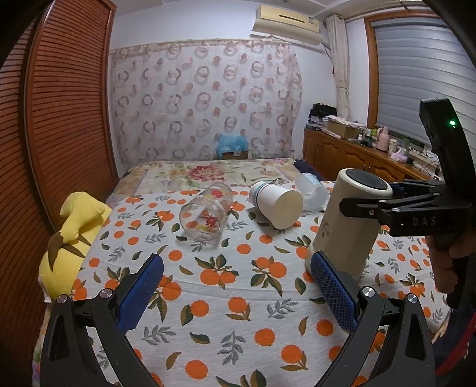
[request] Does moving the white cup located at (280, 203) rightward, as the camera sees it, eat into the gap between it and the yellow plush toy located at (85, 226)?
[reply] no
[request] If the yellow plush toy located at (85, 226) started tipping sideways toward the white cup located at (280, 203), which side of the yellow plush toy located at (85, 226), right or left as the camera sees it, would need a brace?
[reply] right
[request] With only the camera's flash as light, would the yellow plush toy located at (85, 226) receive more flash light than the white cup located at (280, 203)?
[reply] no
